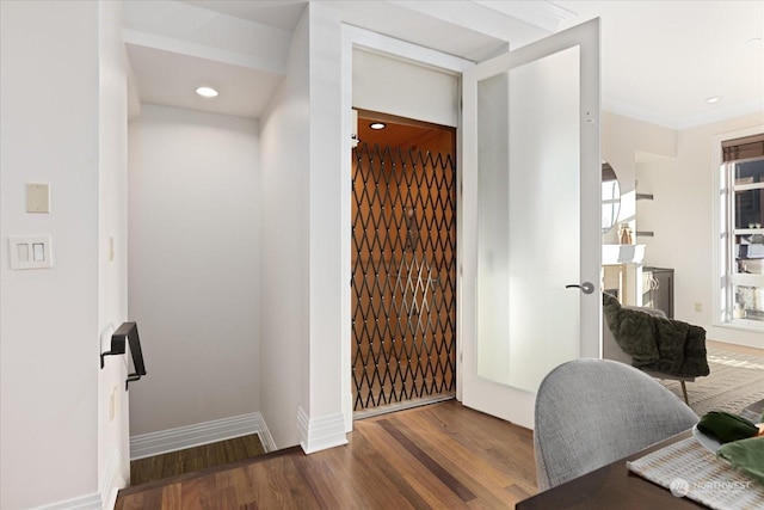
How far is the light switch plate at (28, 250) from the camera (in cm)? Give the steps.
Opposite edges: (9, 252), (51, 252)
Real span ≈ 14.6 cm
Span in the image = 51 - 9 = 42 px
Focal length ≈ 410 px
Depth = focal length · real span / span in the image = 410 · 14.6 / 42 = 142.5 cm
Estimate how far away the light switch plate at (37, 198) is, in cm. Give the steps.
Opposite edges: (37, 183), (37, 213)
Real span ≈ 10.6 cm
Span in the image = 213 - 183 = 30 px
Depth = focal length · real span / span in the image = 410 · 10.6 / 30 = 144.9 cm
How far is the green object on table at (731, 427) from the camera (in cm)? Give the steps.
Opposite edges: (702, 416), (755, 436)
Real span ≈ 10.2 cm
Span in the image = √((755 - 702)² + (436 - 416)²) = 57 px
Depth = focal length · real span / span in the image = 410 · 10.2 / 57 = 73.4 cm
